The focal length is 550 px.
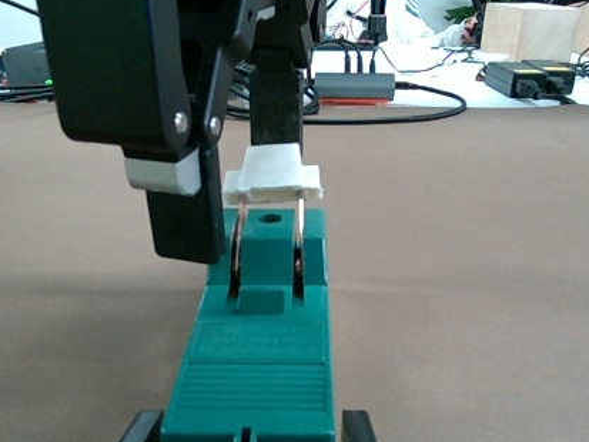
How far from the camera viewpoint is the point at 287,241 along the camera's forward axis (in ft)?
0.620

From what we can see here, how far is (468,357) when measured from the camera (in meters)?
0.202

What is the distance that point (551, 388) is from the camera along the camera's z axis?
0.185 metres

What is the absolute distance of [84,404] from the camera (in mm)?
180

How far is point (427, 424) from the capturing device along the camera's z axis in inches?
6.68

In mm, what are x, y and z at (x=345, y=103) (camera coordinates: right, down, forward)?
(60, -135, 650)

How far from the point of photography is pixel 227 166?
16.55 inches

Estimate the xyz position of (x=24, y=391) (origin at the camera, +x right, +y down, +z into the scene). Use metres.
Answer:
(-0.093, 0.059, 0.187)

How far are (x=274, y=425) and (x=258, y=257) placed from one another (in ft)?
0.224

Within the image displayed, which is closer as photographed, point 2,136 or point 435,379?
point 435,379

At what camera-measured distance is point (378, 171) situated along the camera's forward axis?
406 mm

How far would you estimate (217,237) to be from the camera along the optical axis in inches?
7.07

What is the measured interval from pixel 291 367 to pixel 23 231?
0.225 m

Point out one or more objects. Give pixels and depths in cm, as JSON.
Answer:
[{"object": "load switch", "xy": [253, 367], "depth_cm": 15.2}]

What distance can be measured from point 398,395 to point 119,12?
0.462ft

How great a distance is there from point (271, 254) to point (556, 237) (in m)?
0.185

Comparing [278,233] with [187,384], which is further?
[278,233]

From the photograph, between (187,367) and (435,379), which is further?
(435,379)
